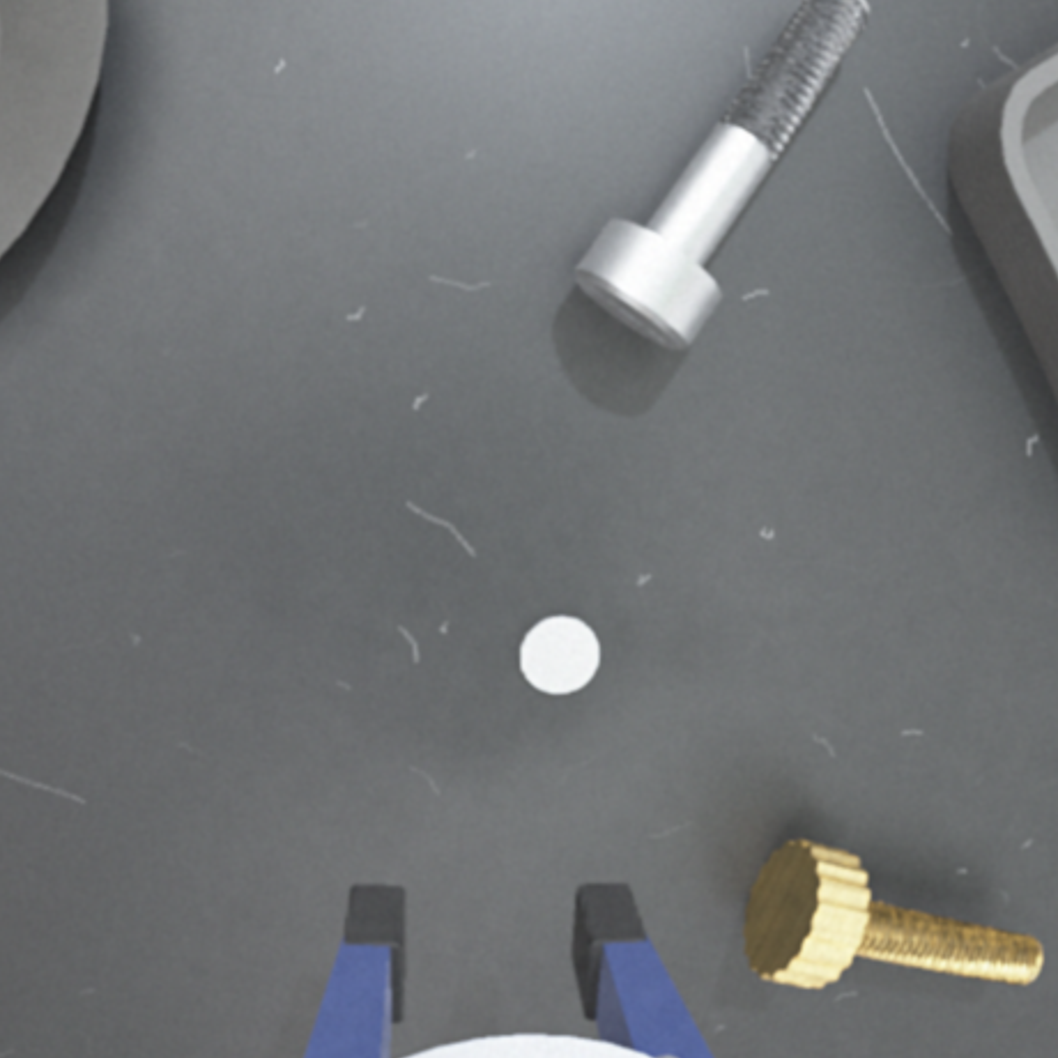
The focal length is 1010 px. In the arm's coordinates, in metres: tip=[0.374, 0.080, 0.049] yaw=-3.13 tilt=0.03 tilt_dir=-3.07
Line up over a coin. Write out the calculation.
Coin: pixel (560, 654)
Going straight down, the gripper lands at: (464, 760)
Gap right in the picture ≈ 0.023 m
Gap up in the picture ≈ 0.029 m
Picture right, in the arm's axes = (cos(yaw), sin(yaw)) = (cos(-3.13), sin(-3.13)) = (-1.000, -0.012)
Picture up, in the arm's axes = (-sin(yaw), cos(yaw)) = (0.012, -1.000)
Move = gap right · picture right + gap up · picture up = 0.023 · (-1.000, -0.012) + 0.029 · (0.012, -1.000) = (-0.023, -0.029) m
Target = tip + move = (0.374, 0.080) + (-0.023, -0.029) = (0.351, 0.051) m
Distance to move = √((-0.023)² + (-0.029)²) = 0.037 m
Lined up before moving (within 0.02 m)? 0.037 ≥ 0.02, so no
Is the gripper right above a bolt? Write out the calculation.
Bolt: pixel (829, 916)
Going straight down, the gripper lands at: (464, 760)
Gap right in the picture ≈ 0.090 m
Gap up in the picture ≈ -0.031 m
Picture right, in the arm's axes = (cos(yaw), sin(yaw)) = (cos(-3.13), sin(-3.13)) = (-1.000, -0.012)
Picture up, in the arm's axes = (-sin(yaw), cos(yaw)) = (0.012, -1.000)
Move = gap right · picture right + gap up · picture up = 0.090 · (-1.000, -0.012) + (-0.031) · (0.012, -1.000) = (-0.090, 0.030) m
Target = tip + move = (0.374, 0.080) + (-0.090, 0.030) = (0.284, 0.110) m
Distance to move = √((-0.090)² + 0.030²) = 0.095 m
Lined up (within 0.02 m)? 0.095 ≥ 0.02, so no
